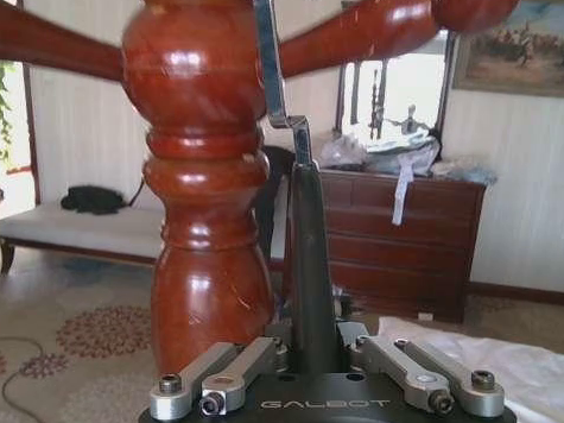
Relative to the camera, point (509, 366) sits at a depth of 1.3 m.
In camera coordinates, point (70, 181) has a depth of 3.8 m.
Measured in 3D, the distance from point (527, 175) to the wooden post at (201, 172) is 3.3 m.
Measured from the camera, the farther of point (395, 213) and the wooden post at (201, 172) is point (395, 213).
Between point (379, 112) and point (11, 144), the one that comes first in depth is point (379, 112).
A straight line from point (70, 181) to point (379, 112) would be 2.5 m long.
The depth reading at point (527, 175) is 3.1 m.
